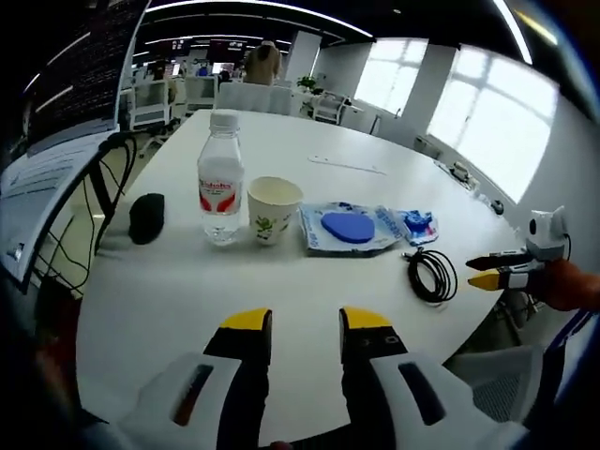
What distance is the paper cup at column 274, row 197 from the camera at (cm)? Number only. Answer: 28.0
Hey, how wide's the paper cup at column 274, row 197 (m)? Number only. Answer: 0.059
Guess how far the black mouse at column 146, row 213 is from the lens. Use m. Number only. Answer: 0.224
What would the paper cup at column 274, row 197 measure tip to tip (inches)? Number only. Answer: 3.6
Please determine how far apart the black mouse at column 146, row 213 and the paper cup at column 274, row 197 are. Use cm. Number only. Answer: 19.9
